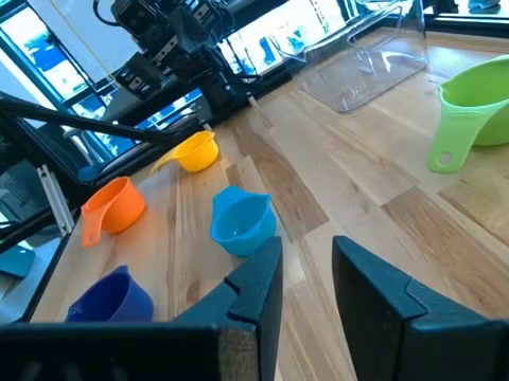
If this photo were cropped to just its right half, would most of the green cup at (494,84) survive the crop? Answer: yes
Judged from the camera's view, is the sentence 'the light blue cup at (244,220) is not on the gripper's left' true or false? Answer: false
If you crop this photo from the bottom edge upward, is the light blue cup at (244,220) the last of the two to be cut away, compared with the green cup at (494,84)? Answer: no
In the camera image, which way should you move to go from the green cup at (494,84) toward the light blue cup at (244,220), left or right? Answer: left
